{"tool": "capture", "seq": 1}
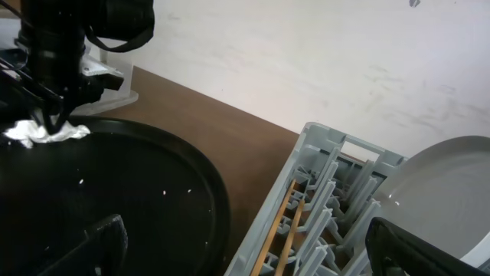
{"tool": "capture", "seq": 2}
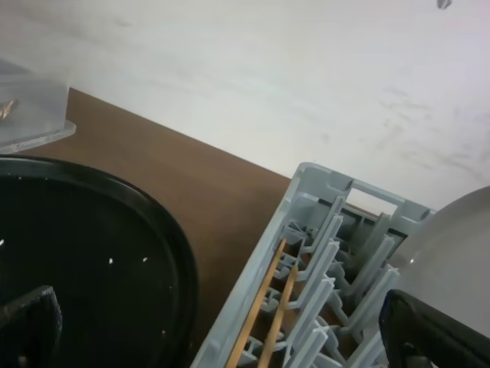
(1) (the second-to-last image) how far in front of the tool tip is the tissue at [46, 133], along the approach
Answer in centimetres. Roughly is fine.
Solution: approximately 25 cm
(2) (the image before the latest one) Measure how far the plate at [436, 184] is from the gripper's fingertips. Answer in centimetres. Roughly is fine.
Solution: approximately 30 cm
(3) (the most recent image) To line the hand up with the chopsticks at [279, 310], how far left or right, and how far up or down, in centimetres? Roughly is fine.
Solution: 6 cm to the right, then 17 cm down
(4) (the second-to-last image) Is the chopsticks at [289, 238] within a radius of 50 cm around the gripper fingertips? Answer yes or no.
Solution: yes
